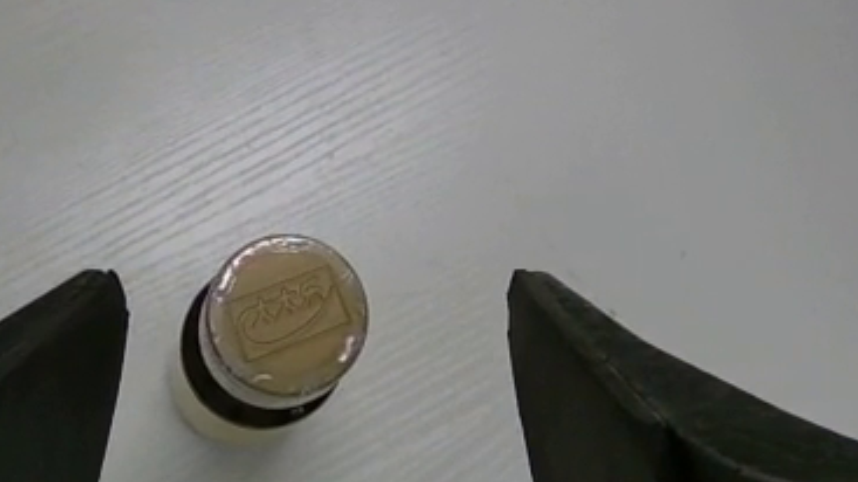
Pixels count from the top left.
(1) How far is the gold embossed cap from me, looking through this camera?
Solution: Looks like 15.1 cm.
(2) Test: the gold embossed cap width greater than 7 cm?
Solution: No
